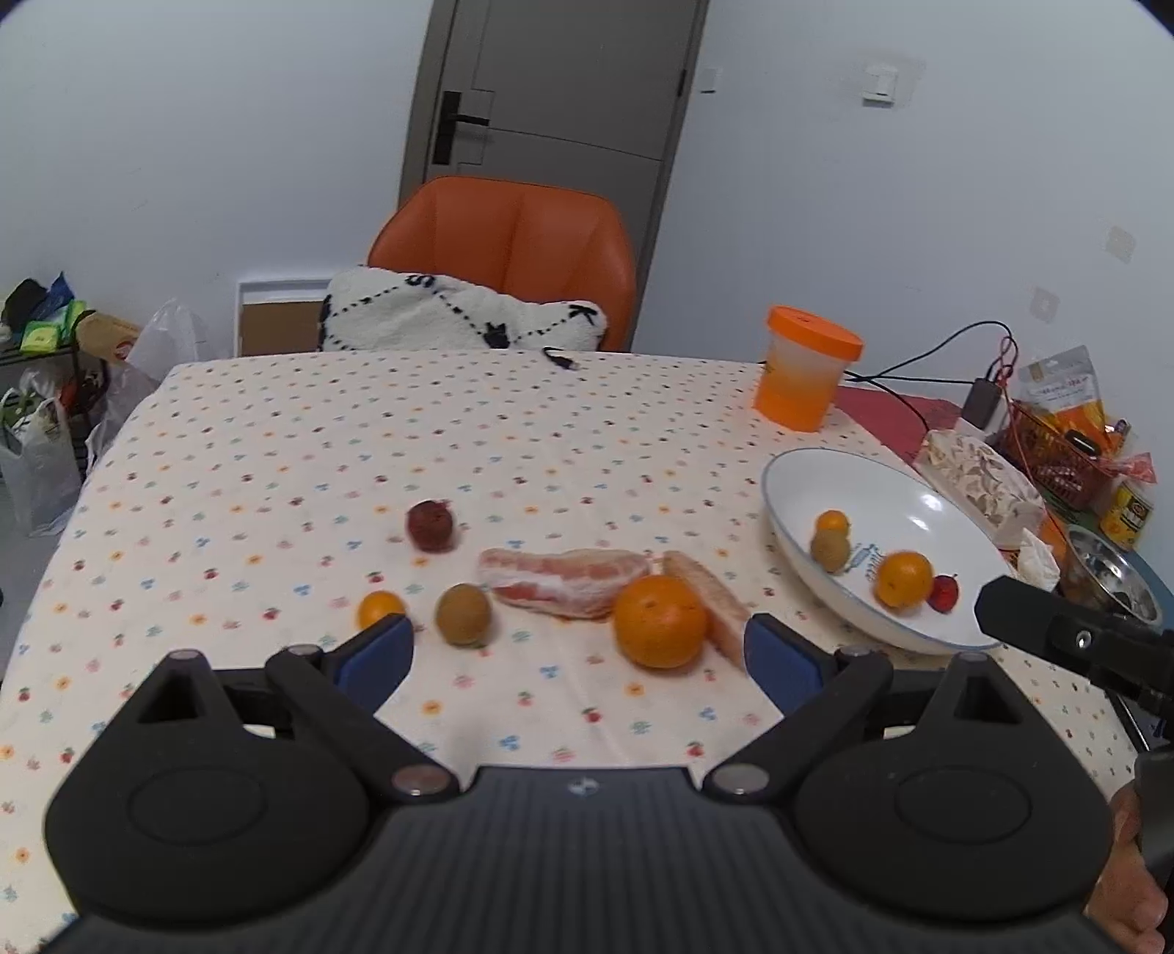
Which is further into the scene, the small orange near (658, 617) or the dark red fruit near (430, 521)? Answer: dark red fruit
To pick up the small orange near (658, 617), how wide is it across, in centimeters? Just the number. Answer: 4.2
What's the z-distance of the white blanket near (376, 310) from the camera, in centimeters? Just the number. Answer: 77.7
